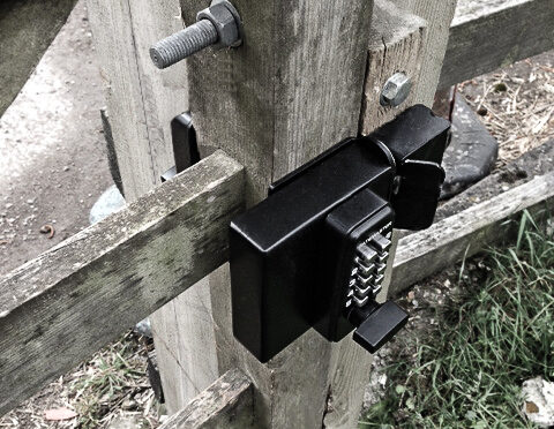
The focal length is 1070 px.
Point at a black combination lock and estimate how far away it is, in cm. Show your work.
Location: (336, 236)
Edges: (246, 345), (435, 117)
Size in pixels = sqrt((435 - 246)^2 + (345 - 117)^2) = 296 px
True size: about 22.2 cm
Distance = focal length * true size / size in pixels = 1070 * 22.2 / 296 = 80.2 cm
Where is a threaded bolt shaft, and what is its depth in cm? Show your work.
Location: (184, 44)
Edges: (152, 60), (215, 28)
Size in pixels = sqrt((215 - 152)^2 + (60 - 28)^2) = 71 px
True size: about 4.7 cm
Distance = focal length * true size / size in pixels = 1070 * 4.7 / 71 = 70.8 cm
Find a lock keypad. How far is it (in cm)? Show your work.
Location: (368, 268)
Edges: (356, 306), (389, 223)
Size in pixels = sqrt((389 - 356)^2 + (306 - 223)^2) = 89 px
True size: about 6.8 cm
Distance = focal length * true size / size in pixels = 1070 * 6.8 / 89 = 81.8 cm
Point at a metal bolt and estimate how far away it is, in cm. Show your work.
Location: (395, 90)
Edges: (383, 105), (406, 76)
Size in pixels = sqrt((406 - 383)^2 + (105 - 76)^2) = 37 px
True size: about 2.8 cm
Distance = focal length * true size / size in pixels = 1070 * 2.8 / 37 = 81.0 cm
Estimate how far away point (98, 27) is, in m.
0.94
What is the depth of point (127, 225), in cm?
76.2
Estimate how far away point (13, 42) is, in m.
0.86
